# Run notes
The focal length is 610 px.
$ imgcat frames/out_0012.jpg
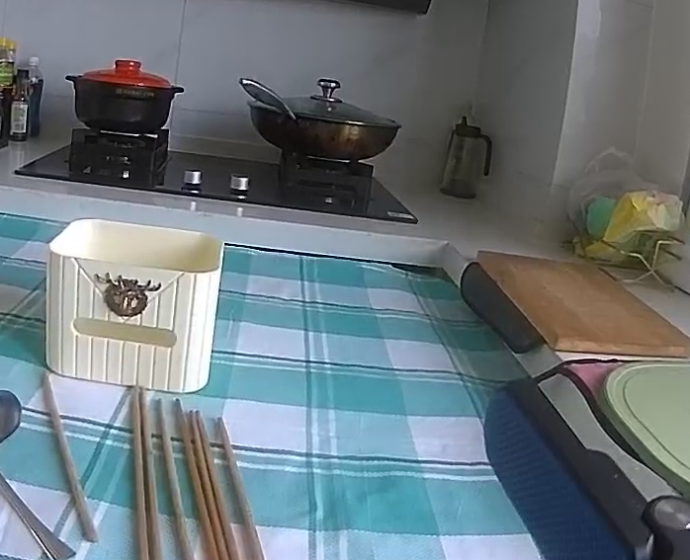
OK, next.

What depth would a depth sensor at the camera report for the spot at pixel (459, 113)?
approximately 60.8 inches
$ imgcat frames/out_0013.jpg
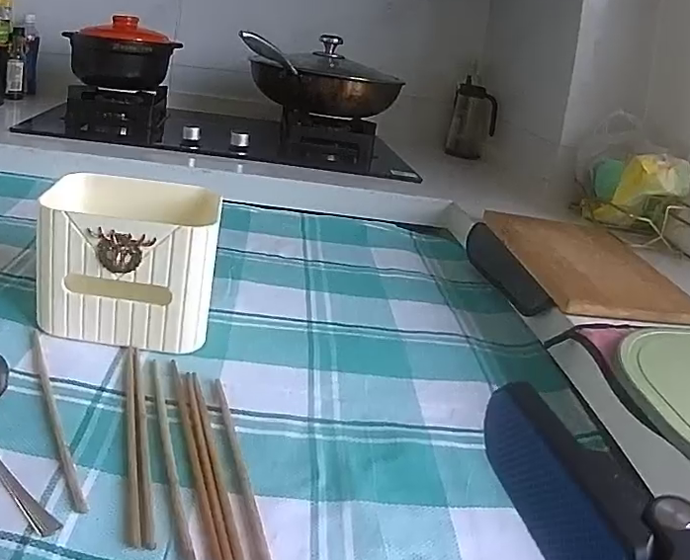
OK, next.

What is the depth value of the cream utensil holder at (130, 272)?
approximately 19.5 inches
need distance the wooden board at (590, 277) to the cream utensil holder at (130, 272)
approximately 20.5 inches
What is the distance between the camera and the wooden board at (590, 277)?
approximately 27.4 inches
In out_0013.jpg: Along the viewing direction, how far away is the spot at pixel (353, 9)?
approximately 54.9 inches
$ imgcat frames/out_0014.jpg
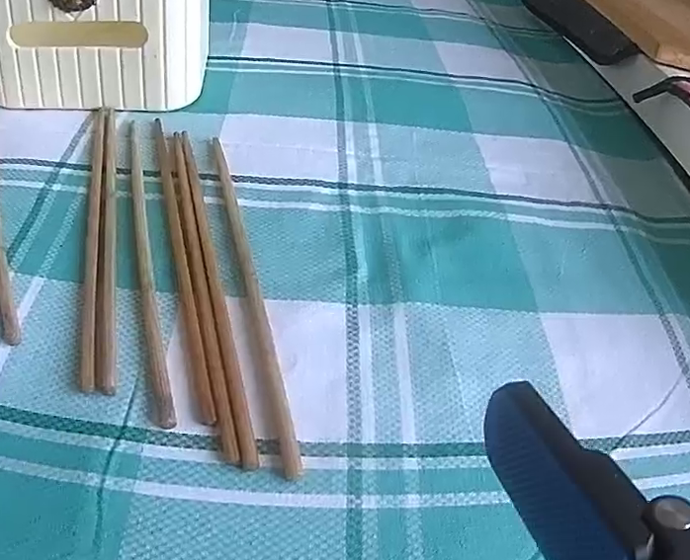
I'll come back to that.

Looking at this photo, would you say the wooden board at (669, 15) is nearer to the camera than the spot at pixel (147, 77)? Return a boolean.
false
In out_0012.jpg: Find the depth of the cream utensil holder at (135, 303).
approximately 20.3 inches
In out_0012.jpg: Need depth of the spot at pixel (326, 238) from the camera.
approximately 39.3 inches
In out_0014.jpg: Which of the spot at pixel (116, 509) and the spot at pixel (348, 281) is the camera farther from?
the spot at pixel (348, 281)
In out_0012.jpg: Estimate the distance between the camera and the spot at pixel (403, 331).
approximately 31.4 inches
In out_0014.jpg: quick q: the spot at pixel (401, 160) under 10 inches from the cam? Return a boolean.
false
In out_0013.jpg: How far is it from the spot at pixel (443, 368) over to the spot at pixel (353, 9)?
approximately 42.9 inches
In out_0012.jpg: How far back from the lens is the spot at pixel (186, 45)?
approximately 54.7 inches
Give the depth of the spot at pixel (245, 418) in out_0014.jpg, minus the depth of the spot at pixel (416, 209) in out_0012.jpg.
-40.3 inches
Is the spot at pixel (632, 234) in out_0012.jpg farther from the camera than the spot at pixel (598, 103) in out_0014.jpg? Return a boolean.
true
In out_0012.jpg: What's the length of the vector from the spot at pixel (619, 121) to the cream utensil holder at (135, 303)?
approximately 39.3 inches
